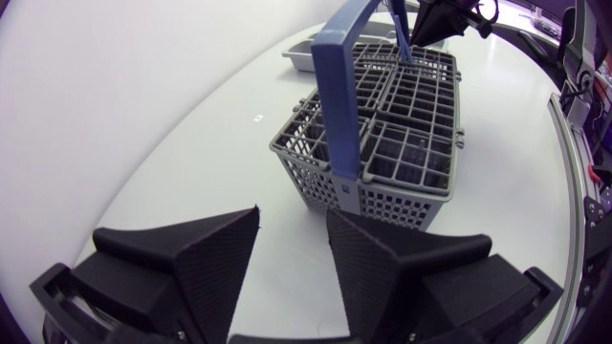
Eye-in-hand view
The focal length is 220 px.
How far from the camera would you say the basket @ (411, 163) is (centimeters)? ~13.7 cm
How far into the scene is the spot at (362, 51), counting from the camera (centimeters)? ~24.7 cm
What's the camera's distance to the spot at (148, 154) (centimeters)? ~50.2 cm
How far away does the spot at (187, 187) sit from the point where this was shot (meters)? ~0.360 m
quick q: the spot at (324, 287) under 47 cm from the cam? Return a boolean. True
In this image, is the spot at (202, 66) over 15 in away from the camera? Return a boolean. True
